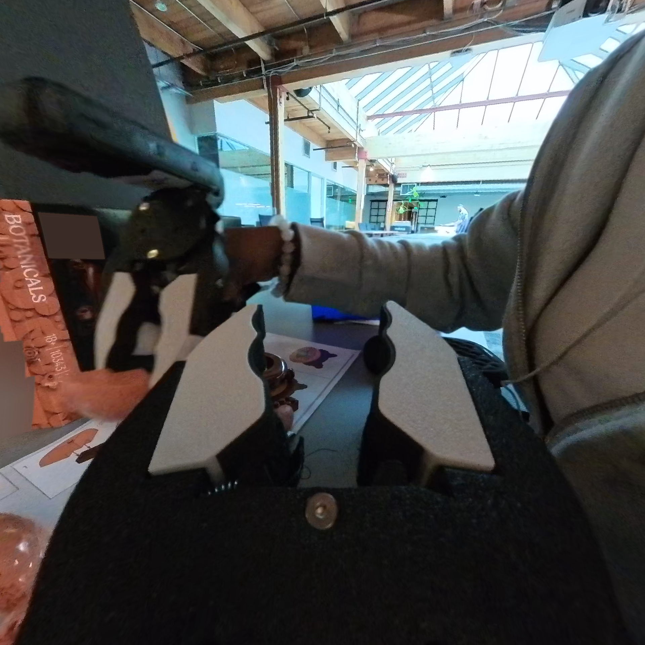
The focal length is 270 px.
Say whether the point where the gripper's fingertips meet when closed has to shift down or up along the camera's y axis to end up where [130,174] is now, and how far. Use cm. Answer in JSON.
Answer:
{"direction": "up", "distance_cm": 8.1}

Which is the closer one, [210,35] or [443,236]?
[443,236]

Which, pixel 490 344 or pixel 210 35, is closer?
pixel 490 344

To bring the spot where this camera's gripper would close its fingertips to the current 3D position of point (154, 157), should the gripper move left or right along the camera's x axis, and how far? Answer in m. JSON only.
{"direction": "left", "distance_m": 0.098}

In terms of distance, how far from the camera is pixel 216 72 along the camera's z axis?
4.168 m

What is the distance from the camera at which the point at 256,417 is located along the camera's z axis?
0.072 m

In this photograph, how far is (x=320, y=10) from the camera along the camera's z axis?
10.780 feet

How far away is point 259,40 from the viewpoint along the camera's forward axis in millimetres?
3580

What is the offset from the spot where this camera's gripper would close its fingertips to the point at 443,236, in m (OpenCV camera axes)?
(0.153, -0.100, 0.197)

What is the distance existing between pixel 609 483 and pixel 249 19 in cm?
515.1

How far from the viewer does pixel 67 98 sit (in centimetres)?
11.7

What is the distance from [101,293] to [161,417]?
179mm

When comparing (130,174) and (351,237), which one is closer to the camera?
(130,174)

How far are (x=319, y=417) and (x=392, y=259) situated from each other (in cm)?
18.3

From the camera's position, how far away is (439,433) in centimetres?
6.7

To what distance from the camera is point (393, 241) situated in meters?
0.311

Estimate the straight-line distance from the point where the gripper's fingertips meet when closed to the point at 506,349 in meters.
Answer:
0.193

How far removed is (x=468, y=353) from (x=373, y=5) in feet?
14.050

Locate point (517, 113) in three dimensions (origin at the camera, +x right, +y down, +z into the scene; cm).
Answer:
(340.0, -365.2, 471.9)

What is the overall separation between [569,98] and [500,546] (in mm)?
303

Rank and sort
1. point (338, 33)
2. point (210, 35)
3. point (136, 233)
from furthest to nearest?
point (210, 35)
point (338, 33)
point (136, 233)

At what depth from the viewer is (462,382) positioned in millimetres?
81

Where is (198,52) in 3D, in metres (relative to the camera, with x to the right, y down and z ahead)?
(-1.630, -3.548, 3.553)

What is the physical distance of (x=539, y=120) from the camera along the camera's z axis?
4.636 metres

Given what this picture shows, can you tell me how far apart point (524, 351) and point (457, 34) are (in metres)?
4.600

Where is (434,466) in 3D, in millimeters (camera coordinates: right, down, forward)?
(25, 33, 62)

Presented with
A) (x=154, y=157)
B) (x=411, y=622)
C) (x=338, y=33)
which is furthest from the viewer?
(x=338, y=33)
